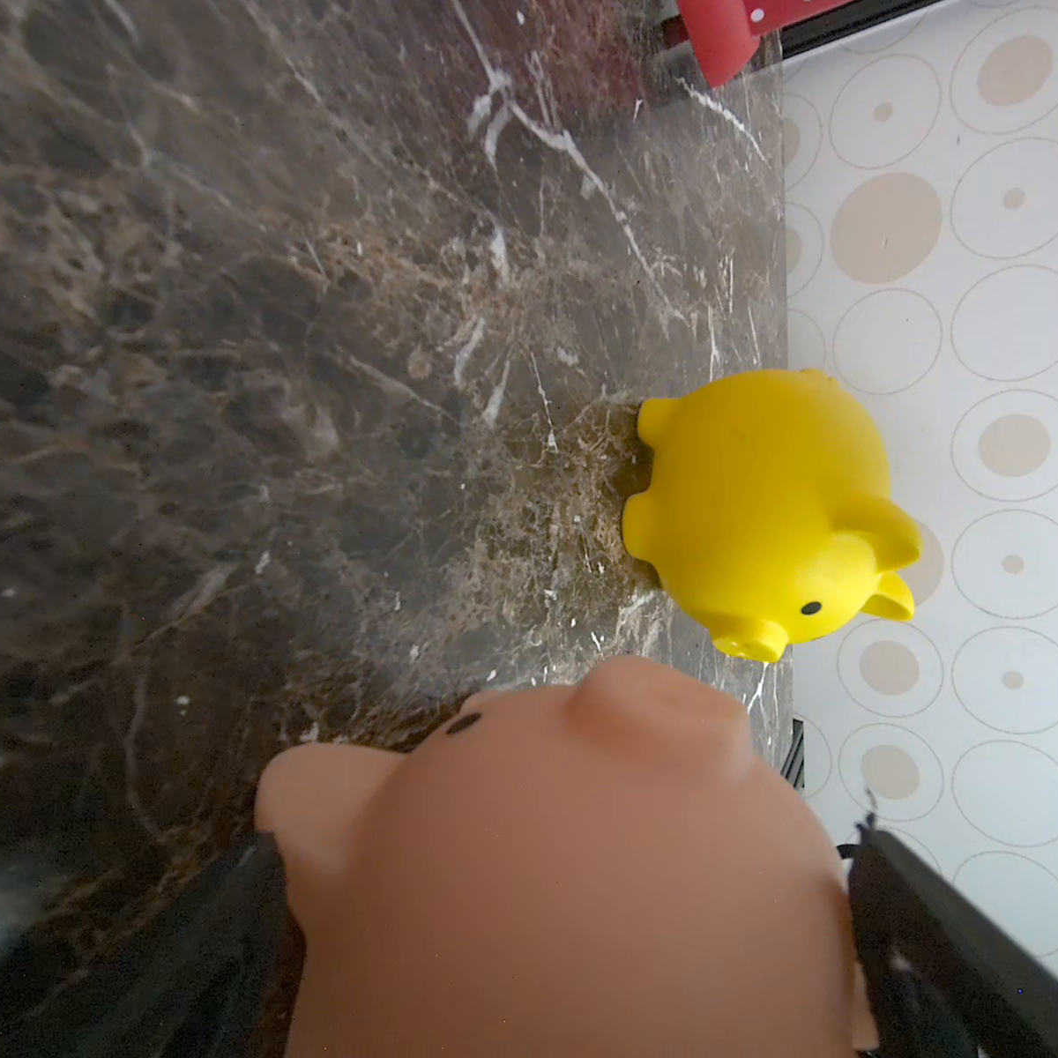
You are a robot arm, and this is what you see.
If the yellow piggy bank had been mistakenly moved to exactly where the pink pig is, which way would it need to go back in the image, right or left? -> right
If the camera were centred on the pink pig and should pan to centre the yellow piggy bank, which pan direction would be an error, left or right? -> left
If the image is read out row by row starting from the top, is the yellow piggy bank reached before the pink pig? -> yes
